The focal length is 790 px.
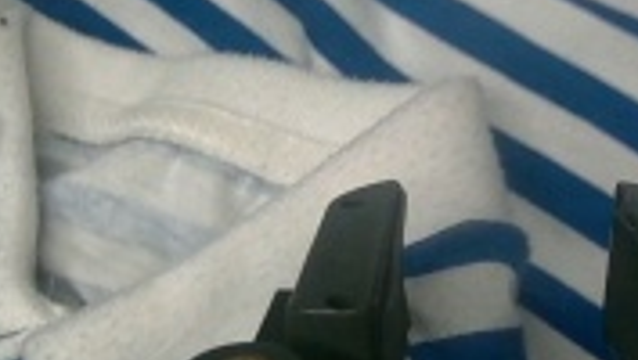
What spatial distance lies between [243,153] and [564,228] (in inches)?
2.62

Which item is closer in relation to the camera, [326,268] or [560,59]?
[326,268]

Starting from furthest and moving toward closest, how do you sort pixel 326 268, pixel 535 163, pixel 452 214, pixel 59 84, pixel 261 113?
pixel 59 84 → pixel 261 113 → pixel 535 163 → pixel 452 214 → pixel 326 268

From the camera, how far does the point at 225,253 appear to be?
142 mm

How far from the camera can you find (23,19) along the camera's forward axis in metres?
0.209

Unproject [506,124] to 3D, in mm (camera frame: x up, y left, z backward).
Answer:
(11, -38, -155)

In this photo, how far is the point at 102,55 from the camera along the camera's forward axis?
0.195 m

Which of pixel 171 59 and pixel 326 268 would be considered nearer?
pixel 326 268

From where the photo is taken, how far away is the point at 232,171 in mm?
167

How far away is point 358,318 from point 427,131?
2.64 inches

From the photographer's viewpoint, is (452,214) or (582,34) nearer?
(452,214)

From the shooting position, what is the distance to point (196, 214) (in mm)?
166

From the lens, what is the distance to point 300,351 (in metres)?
0.075

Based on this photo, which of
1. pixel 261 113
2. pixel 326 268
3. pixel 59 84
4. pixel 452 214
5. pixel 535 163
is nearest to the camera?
pixel 326 268

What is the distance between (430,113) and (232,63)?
0.057 meters

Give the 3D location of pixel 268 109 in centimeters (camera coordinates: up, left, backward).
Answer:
(1.5, 1.0, -17.0)

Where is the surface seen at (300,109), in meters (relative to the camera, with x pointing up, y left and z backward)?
(0.014, 0.003, -0.166)

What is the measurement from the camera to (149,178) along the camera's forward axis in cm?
17.2

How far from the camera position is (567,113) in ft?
0.496

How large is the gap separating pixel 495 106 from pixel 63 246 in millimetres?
96

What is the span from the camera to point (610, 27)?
0.155 metres

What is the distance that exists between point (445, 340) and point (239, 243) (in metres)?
0.046
